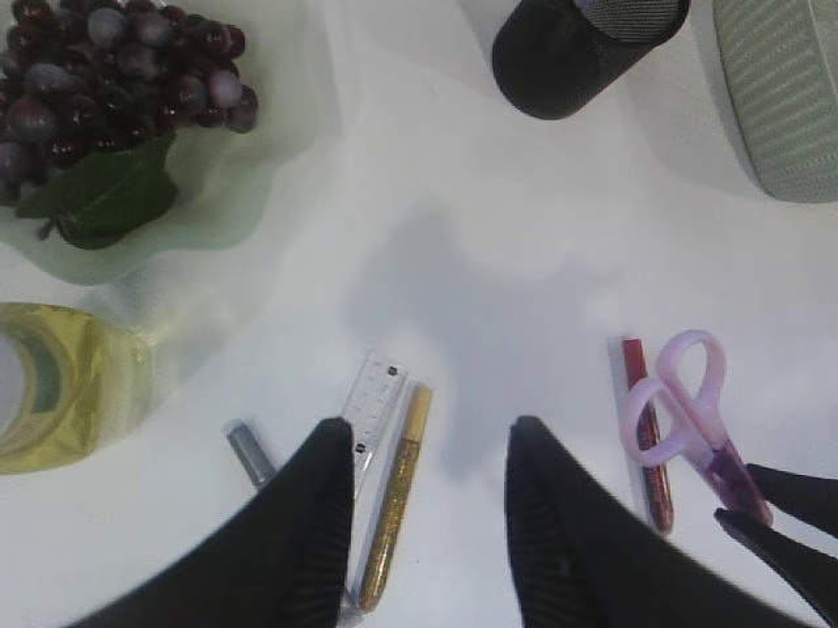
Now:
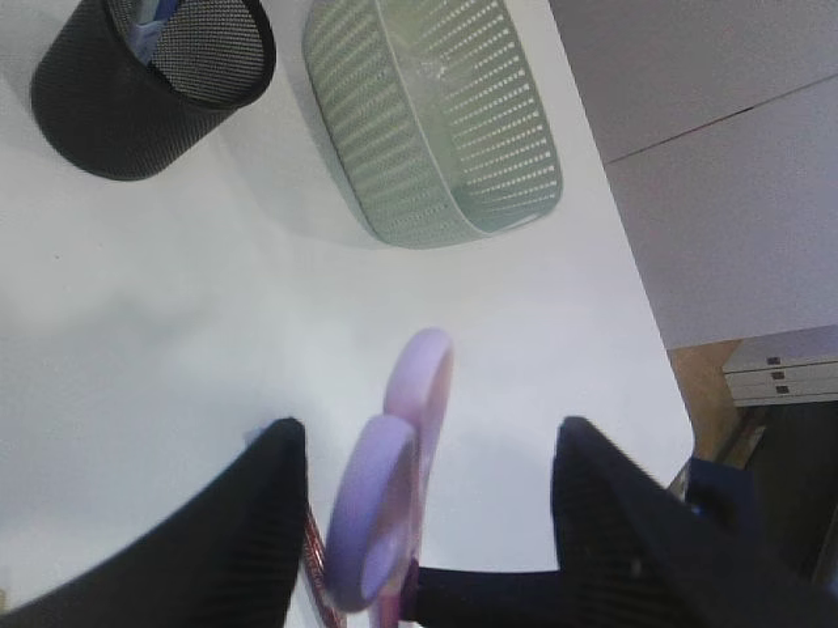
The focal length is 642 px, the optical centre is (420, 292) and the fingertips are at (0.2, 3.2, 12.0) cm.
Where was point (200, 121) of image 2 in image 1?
[620, 61]
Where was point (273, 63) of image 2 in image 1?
[687, 5]
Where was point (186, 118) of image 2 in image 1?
[608, 60]
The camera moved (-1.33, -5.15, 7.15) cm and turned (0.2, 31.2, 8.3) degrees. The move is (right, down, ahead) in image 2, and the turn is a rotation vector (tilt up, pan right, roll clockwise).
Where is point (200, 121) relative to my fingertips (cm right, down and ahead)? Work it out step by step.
Match in image 1: (620, 61)
Lens distortion: small
Without the rotation = (620, 61) rotated by (-0.2, -31.2, -8.3) degrees = (227, 64)
Shift in y = 64 - 121 = -57 px
Pixels from centre = 64 - 292 = -228 px
Depth = (focal length * move down - pixels from centre * move ahead) / shift = (642 * (-5.15) - (-228) * 7.15) / (-57) = (-3306.3 - (-1630.2)) / (-57) = -1676.1 / (-57) = 29.4 cm
Right of the camera = (x - centre x) * depth / focal length = (200 - 420) * 29.4 / 642 = -10.1 cm
Down from the camera = (y - centre y) * depth / focal length = (121 - 292) * 29.4 / 642 = -7.8 cm
Offset = (right, down, depth) - fingertips = (-10.1, -7.8, 29.4) - (0.2, 3.2, 12.0) = (-10.3, -11.0, 17.4) cm
Would closing now pinch that exact spot? no
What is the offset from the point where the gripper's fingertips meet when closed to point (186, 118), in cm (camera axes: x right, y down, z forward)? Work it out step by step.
Match in image 1: (608, 60)
Lens distortion: small
Without the rotation = (608, 60) rotated by (-0.2, -31.2, -8.3) degrees = (214, 62)
Shift in y = 62 - 118 = -56 px
Pixels from centre = 62 - 292 = -230 px
Depth = (focal length * move down - pixels from centre * move ahead) / shift = (642 * (-5.15) - (-230) * 7.15) / (-56) = (-3306.3 - (-1644.5)) / (-56) = -1661.8 / (-56) = 29.7 cm
Right of the camera = (x - centre x) * depth / focal length = (186 - 420) * 29.7 / 642 = -10.8 cm
Down from the camera = (y - centre y) * depth / focal length = (118 - 292) * 29.7 / 642 = -8.0 cm
Offset = (right, down, depth) - fingertips = (-10.8, -8.0, 29.7) - (0.2, 3.2, 12.0) = (-11.0, -11.2, 17.7) cm
Would closing now pinch that exact spot? no
